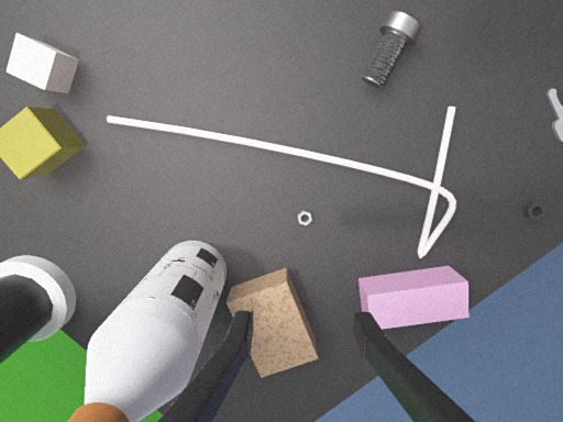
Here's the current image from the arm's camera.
The box at (x=275, y=322) lies at roughly 0.329 metres from the camera.
Of the bottle at (x=153, y=336) and the bolt at (x=394, y=40), the one farther from the camera is the bolt.
In the comparison between the spot at pixel (x=467, y=330) and the cube at (x=42, y=65), the closer to the camera is the cube at (x=42, y=65).
The vector from the nut at (x=307, y=221) to the bolt at (x=394, y=40) has a length of 0.176 metres.
The camera is separated from the nut at (x=307, y=221) by 0.334 metres.
